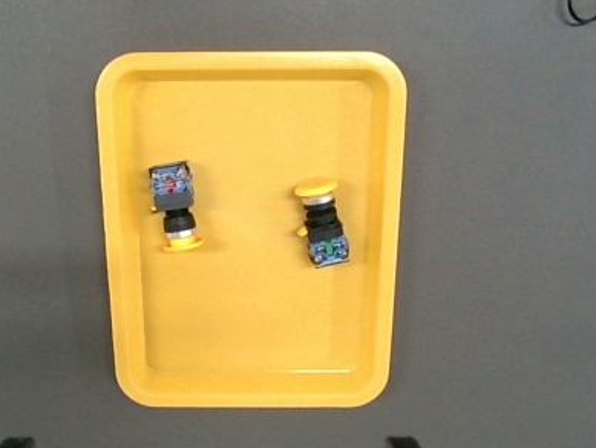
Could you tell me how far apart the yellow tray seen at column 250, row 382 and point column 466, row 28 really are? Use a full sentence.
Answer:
Taking depth into account, the yellow tray seen at column 250, row 382 and point column 466, row 28 are 38.4 cm apart.
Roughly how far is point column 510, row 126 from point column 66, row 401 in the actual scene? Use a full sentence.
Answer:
Measured in 3D, the distance from point column 510, row 126 to point column 66, row 401 is 51.2 cm.
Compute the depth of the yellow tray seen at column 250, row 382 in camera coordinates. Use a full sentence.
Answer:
In this image, the depth of the yellow tray seen at column 250, row 382 is roughly 58.8 cm.
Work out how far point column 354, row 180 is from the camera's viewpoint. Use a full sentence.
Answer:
The z-distance from the camera to point column 354, row 180 is 55.8 cm.
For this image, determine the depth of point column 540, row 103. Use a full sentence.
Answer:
The distance from the camera to point column 540, row 103 is 55.6 cm.
